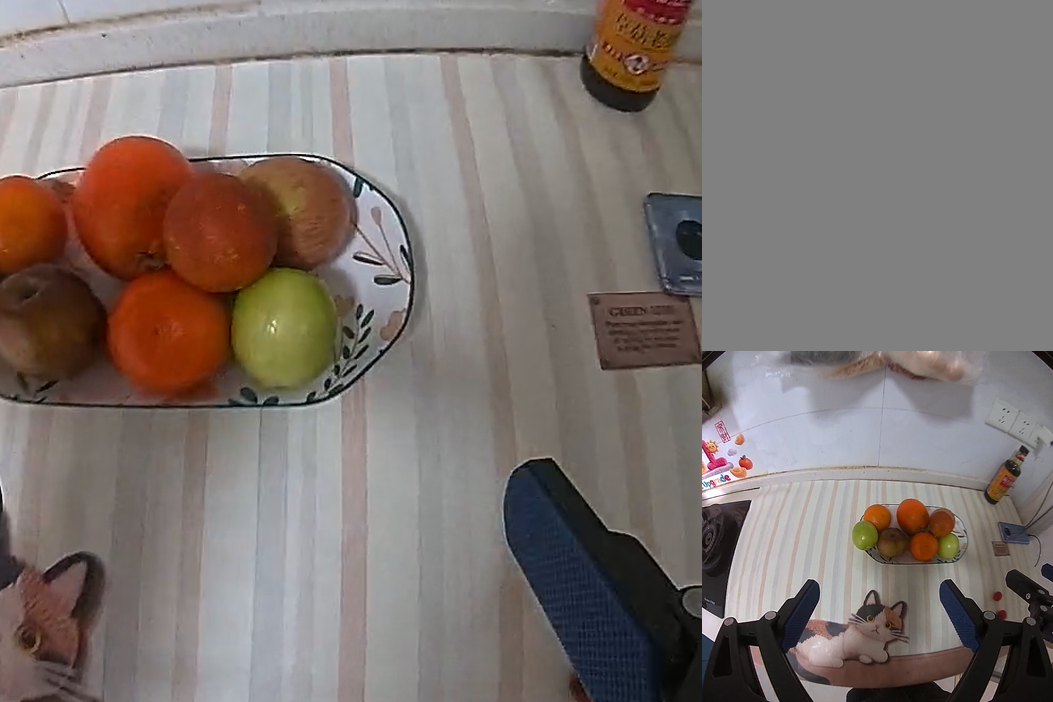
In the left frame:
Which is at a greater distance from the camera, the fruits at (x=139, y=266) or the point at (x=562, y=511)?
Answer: the fruits at (x=139, y=266)
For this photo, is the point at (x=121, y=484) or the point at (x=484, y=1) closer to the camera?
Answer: the point at (x=121, y=484)
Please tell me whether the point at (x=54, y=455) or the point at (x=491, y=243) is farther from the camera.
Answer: the point at (x=491, y=243)
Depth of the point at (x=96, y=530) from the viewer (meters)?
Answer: 0.327 m
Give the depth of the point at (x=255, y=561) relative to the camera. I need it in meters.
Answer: 0.325 m
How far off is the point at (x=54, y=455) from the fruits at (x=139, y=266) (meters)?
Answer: 0.120 m
